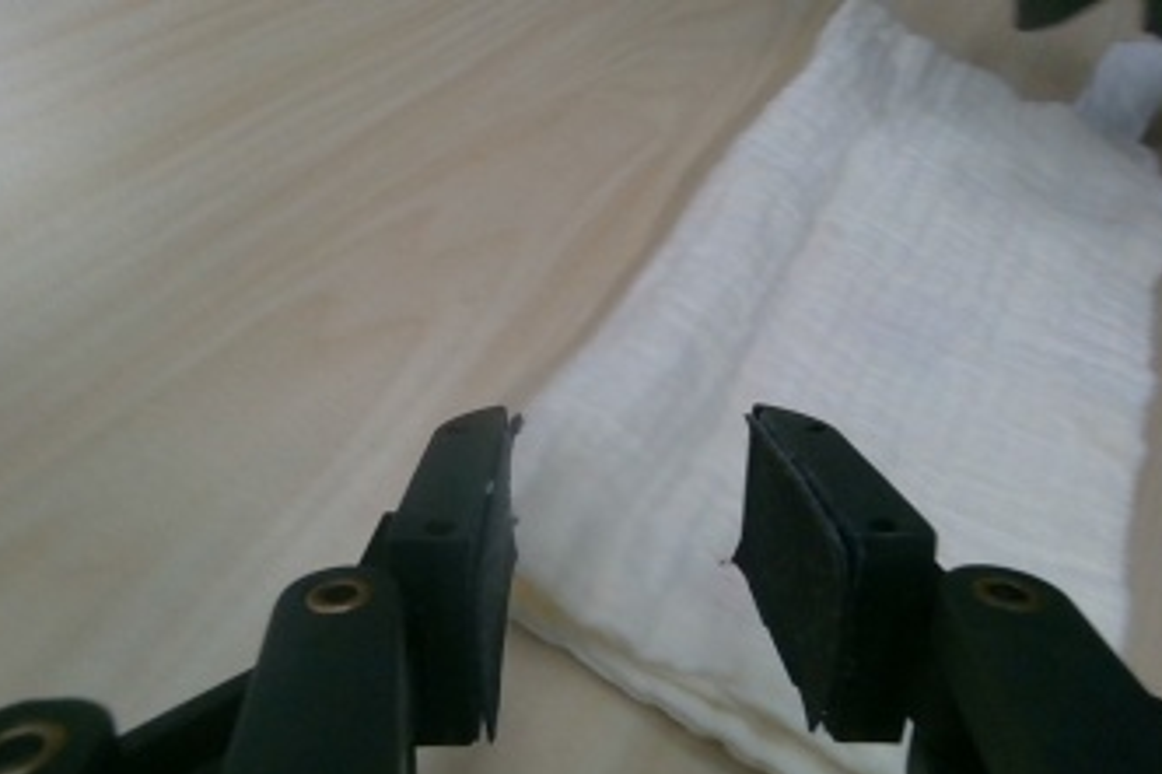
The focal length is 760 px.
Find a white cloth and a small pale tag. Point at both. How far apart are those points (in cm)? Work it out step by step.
White cloth: at (936, 330), depth ≈ 22.4 cm
Small pale tag: at (1128, 82), depth ≈ 34.1 cm
Gap in the image plane ≈ 19.4 cm
Depth gap = 34.1 − 22.4 = 11.7 cm
Straight-line distance = √(gap in the image plane² + depth gap²) = √(19.4² + 11.7²) = 22.7 cm
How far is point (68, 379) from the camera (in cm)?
15.7
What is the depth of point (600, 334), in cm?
19.0
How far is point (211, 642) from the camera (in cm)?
13.7
